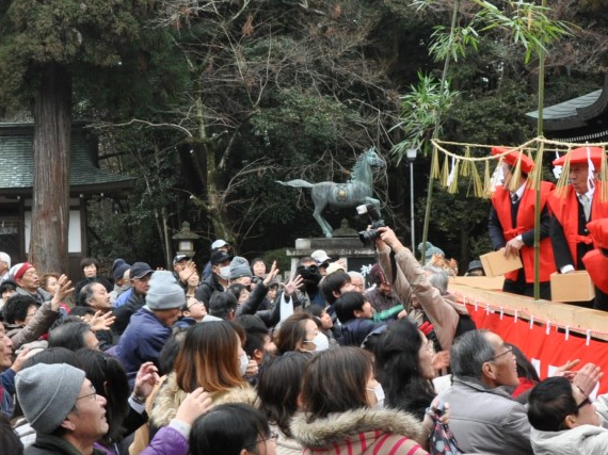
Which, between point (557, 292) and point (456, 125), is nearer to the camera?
point (557, 292)

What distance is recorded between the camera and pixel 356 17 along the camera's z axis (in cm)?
2329

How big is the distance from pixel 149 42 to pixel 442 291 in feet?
53.8

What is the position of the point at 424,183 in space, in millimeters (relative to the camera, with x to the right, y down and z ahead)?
(2844, -1029, 24177)

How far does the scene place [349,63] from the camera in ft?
74.6

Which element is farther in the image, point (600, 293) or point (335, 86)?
point (335, 86)

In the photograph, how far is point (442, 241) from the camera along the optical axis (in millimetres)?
23530

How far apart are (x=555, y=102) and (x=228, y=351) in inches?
774

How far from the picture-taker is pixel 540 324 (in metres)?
6.08

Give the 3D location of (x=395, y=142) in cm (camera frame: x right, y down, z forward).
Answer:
(201, -187, 2255)

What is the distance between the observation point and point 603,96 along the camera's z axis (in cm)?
1104

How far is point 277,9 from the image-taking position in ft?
77.4

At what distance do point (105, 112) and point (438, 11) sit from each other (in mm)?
8154

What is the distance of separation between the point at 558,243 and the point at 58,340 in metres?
3.59

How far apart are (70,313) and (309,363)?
3.71m

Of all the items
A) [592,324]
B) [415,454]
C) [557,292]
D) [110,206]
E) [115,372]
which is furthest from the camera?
[110,206]

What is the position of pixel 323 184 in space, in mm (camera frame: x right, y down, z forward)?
(387, -818, 19817)

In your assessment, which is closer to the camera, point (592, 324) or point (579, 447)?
point (579, 447)

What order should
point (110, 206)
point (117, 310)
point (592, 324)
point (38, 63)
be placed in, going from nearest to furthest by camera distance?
point (592, 324), point (117, 310), point (38, 63), point (110, 206)

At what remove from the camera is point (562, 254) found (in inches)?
263

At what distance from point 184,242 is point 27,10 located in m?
5.47

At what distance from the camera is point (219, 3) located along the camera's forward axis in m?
22.9

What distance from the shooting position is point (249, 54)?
23.0m
